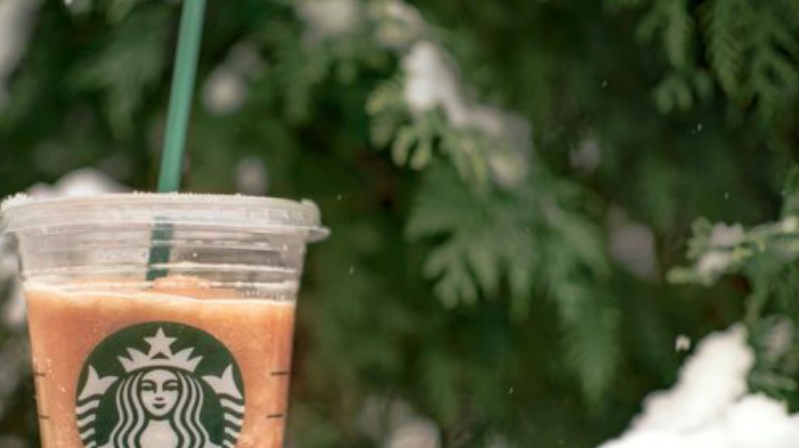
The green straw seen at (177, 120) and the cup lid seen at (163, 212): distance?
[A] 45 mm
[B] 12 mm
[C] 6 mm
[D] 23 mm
A
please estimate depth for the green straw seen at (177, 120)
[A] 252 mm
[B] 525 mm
B
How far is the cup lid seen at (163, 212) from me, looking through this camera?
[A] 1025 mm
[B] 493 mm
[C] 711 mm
B
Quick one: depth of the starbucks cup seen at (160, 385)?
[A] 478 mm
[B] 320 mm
A
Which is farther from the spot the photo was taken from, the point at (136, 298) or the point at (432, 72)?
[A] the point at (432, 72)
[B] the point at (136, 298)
A
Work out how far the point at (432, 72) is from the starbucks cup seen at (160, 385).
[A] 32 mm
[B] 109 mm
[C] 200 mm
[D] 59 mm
C
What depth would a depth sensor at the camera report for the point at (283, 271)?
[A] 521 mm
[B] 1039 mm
A
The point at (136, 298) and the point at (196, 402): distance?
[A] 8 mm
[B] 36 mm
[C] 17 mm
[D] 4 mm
B
